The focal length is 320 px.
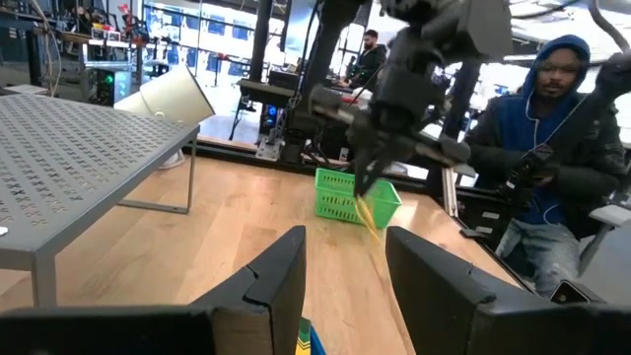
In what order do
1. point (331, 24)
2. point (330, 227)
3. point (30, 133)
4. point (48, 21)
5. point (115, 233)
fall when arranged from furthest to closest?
point (48, 21) > point (331, 24) > point (330, 227) > point (115, 233) > point (30, 133)

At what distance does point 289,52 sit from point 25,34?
4.09 m

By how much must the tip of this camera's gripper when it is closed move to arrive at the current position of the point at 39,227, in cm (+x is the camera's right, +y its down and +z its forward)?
(-15.3, 0.5, 5.3)

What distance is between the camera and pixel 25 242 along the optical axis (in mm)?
151

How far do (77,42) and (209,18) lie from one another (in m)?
1.55

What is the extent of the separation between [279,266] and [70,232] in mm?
158

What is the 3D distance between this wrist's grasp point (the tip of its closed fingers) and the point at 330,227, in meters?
0.43

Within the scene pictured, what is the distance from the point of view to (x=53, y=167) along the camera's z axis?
9.09 inches

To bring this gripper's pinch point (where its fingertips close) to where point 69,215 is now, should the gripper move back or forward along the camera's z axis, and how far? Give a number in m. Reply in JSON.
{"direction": "forward", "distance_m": 0.068}

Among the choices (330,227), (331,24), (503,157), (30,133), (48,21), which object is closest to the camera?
(30,133)

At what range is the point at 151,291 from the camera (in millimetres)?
323

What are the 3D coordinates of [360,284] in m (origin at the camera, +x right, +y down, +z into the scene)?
(0.053, 0.130, 0.402)

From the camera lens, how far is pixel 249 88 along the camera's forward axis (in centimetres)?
114.7

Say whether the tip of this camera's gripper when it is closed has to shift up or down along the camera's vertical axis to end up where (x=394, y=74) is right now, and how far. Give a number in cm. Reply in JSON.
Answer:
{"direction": "up", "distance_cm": 12.2}

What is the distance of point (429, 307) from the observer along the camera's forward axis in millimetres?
75

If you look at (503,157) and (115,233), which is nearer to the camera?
(115,233)

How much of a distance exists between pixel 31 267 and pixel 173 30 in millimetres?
4392

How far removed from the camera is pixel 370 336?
12.69 inches

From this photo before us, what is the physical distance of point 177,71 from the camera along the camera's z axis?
0.58m

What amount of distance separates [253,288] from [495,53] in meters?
0.32

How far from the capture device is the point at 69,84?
3.83 meters

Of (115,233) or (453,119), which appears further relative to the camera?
(453,119)

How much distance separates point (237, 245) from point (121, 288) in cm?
14.5

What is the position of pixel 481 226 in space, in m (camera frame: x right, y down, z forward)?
(0.429, 0.118, 0.833)

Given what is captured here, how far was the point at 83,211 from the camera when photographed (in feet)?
0.60

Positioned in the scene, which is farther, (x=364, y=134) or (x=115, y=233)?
(x=115, y=233)

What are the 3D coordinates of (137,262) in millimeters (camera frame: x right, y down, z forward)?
(-204, 92, 359)
